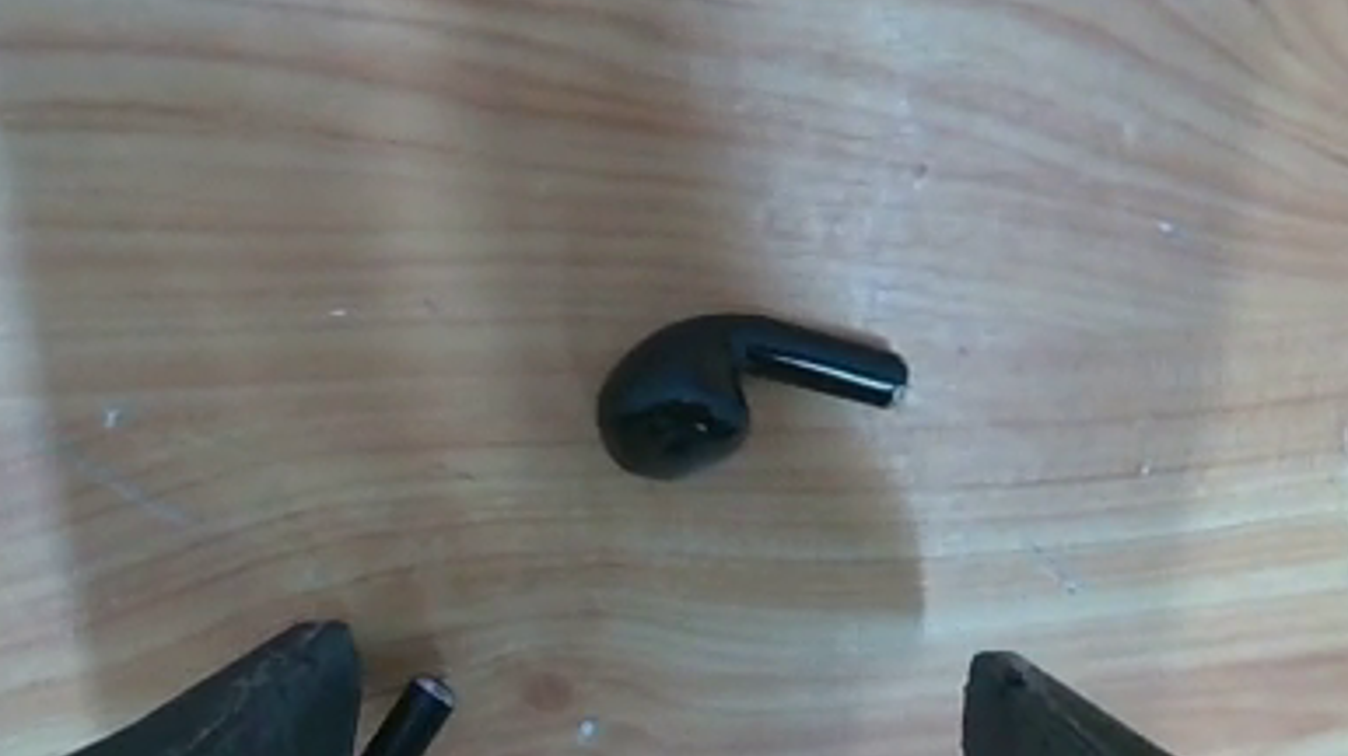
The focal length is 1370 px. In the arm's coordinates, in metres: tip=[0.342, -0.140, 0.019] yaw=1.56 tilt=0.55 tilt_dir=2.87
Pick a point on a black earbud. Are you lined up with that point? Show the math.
Black earbud: at (670, 411)
Going straight down, the gripper lands at: (639, 634)
Offset right in the picture ≈ 0.001 m
Offset up in the picture ≈ 0.030 m
Picture right, in the arm's axes = (cos(yaw), sin(yaw)) = (cos(1.56), sin(1.56)) = (0.011, 1.000)
Picture up, in the arm's axes = (-sin(yaw), cos(yaw)) = (-1.000, 0.011)
Move = offset right × picture right + offset up × picture up = 0.001 × (0.011, 1.000) + 0.030 × (-1.000, 0.011) = (-0.030, 0.001) m
New position = tip + move = (0.342, -0.140) + (-0.030, 0.001) = (0.312, -0.139) m
Length of the move = √((-0.030)² + 0.001²) = 0.030 m
Lined up (within 0.02 m)? 0.030 ≥ 0.02, so no
